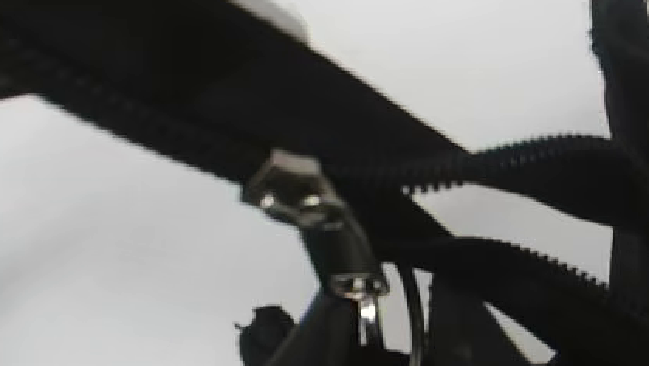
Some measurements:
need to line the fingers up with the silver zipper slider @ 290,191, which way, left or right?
Left, judging by the image.
